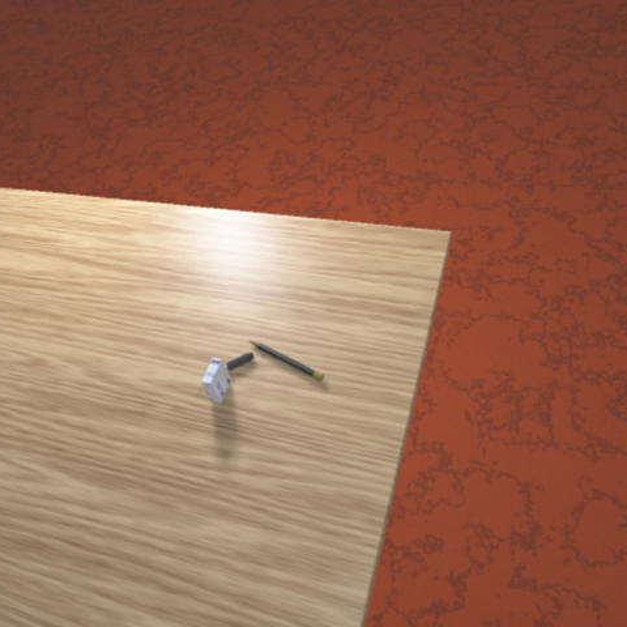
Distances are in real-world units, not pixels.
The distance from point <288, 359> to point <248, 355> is 5.9 centimetres.
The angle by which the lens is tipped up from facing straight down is 40 deg.
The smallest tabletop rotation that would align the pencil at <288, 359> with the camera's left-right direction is 35 deg.
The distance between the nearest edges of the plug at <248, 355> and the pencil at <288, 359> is 1.1 centimetres.
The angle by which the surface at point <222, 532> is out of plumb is 90 deg.
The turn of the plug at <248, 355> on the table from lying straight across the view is 26 deg.
